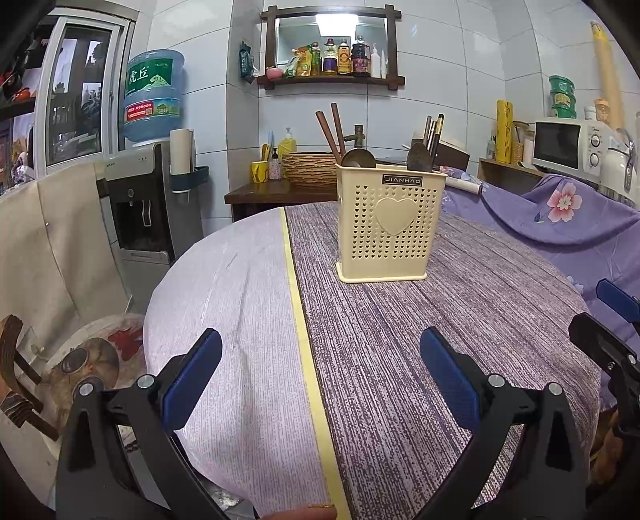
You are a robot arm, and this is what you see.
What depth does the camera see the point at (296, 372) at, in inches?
8
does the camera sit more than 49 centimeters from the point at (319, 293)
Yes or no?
no
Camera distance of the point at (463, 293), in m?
0.30
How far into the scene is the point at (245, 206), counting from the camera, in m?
0.98
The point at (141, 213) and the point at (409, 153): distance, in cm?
94
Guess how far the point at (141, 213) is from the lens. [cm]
76
